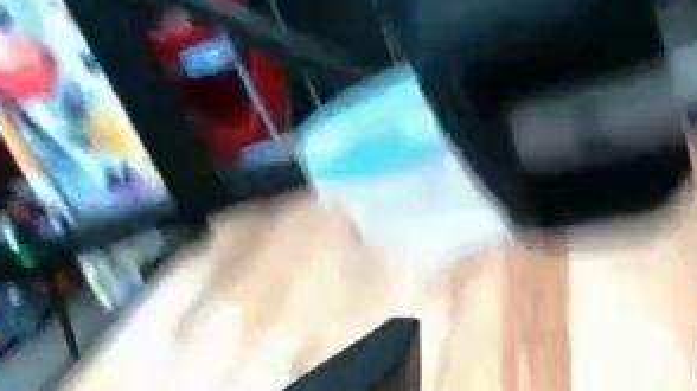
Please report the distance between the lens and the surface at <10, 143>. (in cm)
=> 255.3 centimetres
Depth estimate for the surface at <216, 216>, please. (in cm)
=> 69.6 centimetres
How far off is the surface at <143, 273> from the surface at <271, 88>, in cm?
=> 187.0 centimetres
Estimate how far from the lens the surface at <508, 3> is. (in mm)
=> 143 millimetres
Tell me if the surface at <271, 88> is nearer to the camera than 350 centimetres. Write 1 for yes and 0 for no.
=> 1
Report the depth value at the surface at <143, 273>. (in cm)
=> 64.9 centimetres
